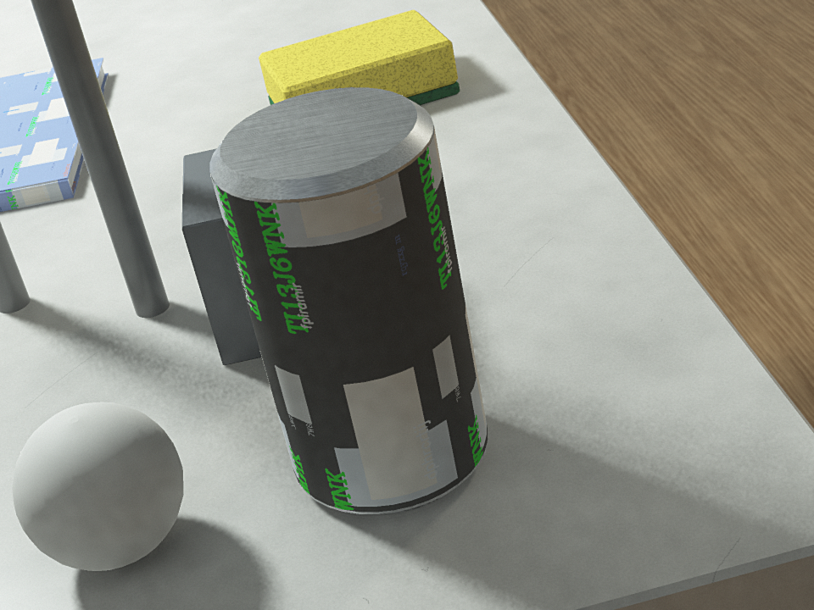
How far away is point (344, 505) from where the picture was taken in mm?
420

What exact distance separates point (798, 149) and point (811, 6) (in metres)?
0.59

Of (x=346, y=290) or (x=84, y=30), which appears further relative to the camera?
(x=84, y=30)

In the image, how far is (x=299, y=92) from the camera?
658 mm

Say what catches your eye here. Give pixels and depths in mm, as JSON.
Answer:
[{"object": "ball", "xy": [97, 486], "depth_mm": 392}, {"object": "sponge", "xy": [367, 61], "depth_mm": 666}]

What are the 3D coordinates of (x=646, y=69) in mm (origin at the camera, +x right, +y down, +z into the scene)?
(438, -432, 2429)

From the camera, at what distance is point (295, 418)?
0.41 metres

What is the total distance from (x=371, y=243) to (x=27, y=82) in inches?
18.77

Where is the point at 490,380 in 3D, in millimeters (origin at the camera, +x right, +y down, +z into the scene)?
(30, 27, 474)

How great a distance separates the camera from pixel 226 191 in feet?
1.21

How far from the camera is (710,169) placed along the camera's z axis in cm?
207.4

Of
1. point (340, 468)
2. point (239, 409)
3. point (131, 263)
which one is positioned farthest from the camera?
point (131, 263)

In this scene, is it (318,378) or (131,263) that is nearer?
(318,378)

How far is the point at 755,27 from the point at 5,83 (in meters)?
1.98

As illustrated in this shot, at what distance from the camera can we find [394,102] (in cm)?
39.0

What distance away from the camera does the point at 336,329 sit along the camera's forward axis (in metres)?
0.38

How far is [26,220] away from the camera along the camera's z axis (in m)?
0.65

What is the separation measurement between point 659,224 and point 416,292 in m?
1.63
